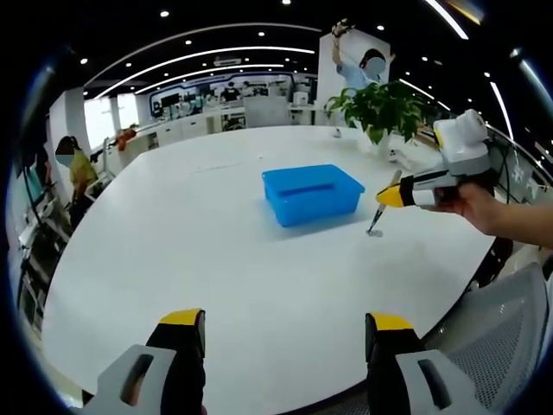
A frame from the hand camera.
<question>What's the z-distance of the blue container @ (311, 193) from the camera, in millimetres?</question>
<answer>That's 387 millimetres.</answer>
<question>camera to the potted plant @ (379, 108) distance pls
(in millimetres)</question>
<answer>Close to 453 millimetres.</answer>
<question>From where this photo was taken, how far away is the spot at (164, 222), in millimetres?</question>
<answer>It's roughly 314 millimetres from the lens.</answer>
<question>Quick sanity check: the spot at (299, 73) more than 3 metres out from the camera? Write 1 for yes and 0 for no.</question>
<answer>1</answer>
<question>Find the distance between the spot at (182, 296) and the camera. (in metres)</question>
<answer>Depth: 0.200 metres.</answer>
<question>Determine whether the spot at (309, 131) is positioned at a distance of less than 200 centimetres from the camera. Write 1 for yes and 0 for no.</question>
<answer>1</answer>
